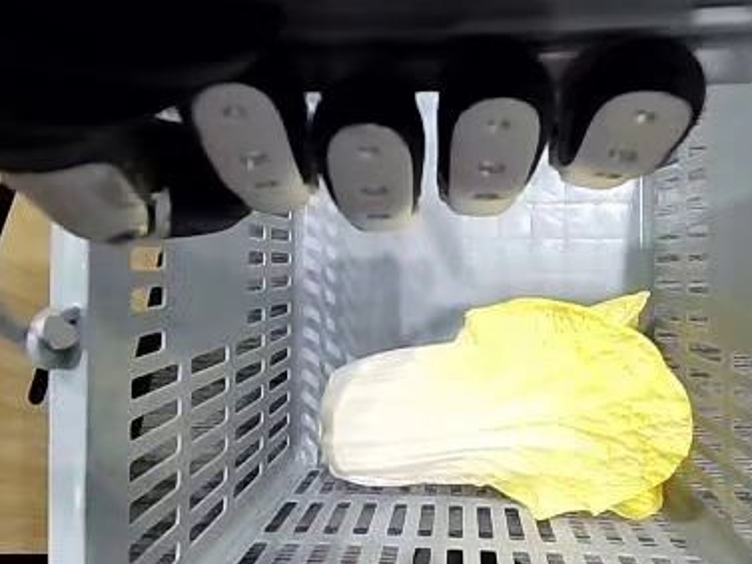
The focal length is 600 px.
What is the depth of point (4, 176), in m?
0.078
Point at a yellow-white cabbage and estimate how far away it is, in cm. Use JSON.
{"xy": [521, 411], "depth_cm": 30.1}
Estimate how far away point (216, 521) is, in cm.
27.2
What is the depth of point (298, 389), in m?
0.376
